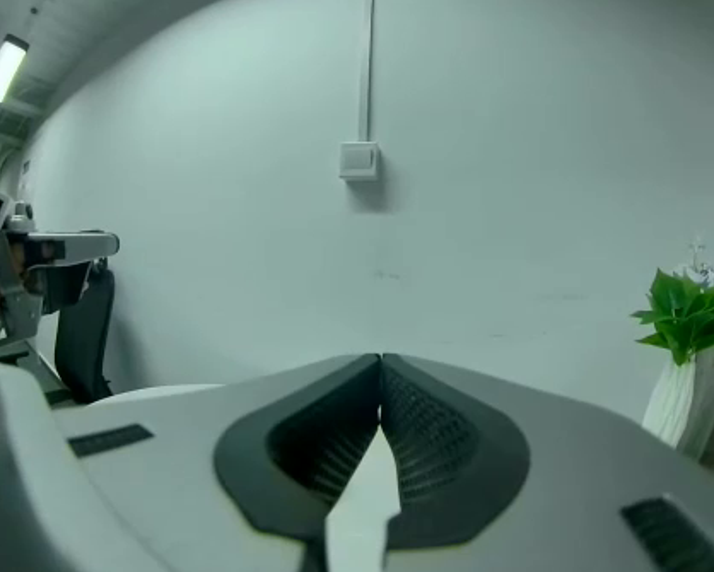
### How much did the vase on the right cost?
I can't tell the vase's price from a photo.

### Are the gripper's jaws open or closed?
The gripper's jaws look closed, with their tips meeting.

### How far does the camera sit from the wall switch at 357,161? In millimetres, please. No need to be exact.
approximately 532 millimeters

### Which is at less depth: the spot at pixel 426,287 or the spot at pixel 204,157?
the spot at pixel 426,287

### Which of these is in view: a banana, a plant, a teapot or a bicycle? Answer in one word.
Plant

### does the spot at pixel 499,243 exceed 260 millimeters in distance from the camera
yep

